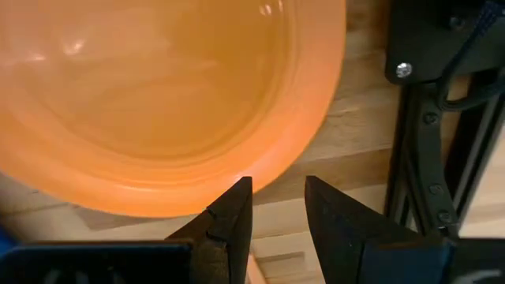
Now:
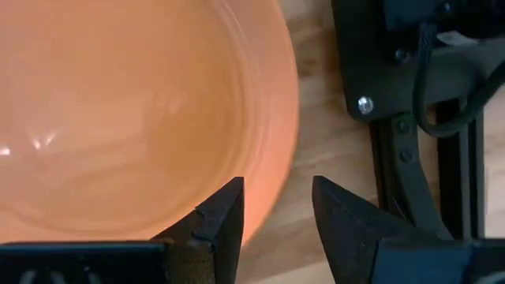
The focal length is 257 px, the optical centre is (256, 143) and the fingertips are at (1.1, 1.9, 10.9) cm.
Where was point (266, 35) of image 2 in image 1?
out of view
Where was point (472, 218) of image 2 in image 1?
[469, 178]
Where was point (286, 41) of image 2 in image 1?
[342, 3]
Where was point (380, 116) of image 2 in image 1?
[415, 81]
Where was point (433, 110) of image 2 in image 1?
[466, 80]
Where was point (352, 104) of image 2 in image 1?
[391, 67]
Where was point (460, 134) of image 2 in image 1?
[487, 103]
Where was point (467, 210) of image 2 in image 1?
[469, 169]
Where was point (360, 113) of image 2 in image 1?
[396, 76]
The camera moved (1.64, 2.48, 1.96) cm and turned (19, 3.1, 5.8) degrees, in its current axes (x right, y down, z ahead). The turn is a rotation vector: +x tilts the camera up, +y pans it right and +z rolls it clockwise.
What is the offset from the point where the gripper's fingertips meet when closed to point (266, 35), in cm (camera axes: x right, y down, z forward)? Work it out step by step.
In image 1: out of view, so can't triangulate
Depth ~ 15.8 cm
Right of the camera = (x - centre x) * depth / focal length = (266 - 256) * 15.8 / 257 = 0.6 cm
Down from the camera = (y - centre y) * depth / focal length = (35 - 143) * 15.8 / 257 = -6.6 cm
Offset = (right, down, depth) - fingertips = (0.6, -6.6, 15.8) - (1.1, 1.9, 10.9) = (-0.5, -8.5, 4.9) cm
Would closing now pinch that exact spot? no
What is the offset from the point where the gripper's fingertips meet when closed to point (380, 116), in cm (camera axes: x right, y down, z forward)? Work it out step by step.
In image 1: (415, 81)
Lens distortion: small
With the camera's turn undone = (415, 81) rotated by (-19, -3.1, -5.8) degrees = (389, 154)
Disparity in y = 154 - 116 = 38 px
Pixels from centre = 154 - 143 = 11 px
Depth = (focal length * move down - pixels from centre * move ahead) / disparity = (257 * 2.48 - 11 * 1.96) / 38 = (637.36 - 21.56) / 38 = 615.8 / 38 = 16.2 cm
Right of the camera = (x - centre x) * depth / focal length = (380 - 256) * 16.2 / 257 = 7.8 cm
Down from the camera = (y - centre y) * depth / focal length = (116 - 143) * 16.2 / 257 = -1.7 cm
Offset = (right, down, depth) - fingertips = (7.8, -1.7, 16.2) - (1.1, 1.9, 10.9) = (6.7, -3.6, 5.3) cm
Would closing now pinch that exact spot? no
